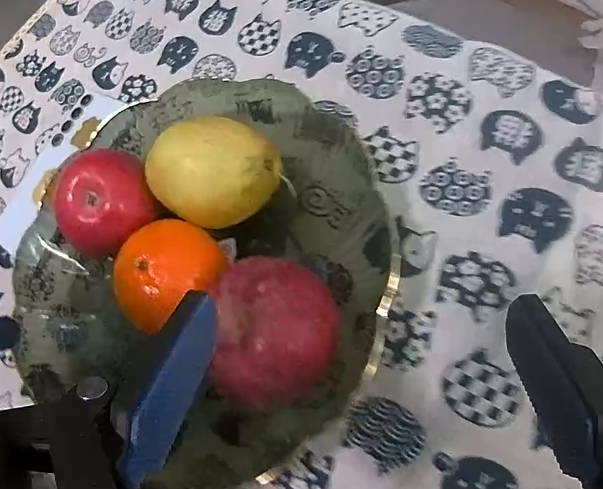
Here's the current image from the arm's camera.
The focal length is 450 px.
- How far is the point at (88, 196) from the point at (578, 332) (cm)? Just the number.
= 28.0
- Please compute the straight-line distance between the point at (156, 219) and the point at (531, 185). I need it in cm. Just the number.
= 21.9
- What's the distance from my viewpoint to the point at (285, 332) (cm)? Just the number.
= 18.4
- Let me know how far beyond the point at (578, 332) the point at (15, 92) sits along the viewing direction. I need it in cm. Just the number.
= 19.8
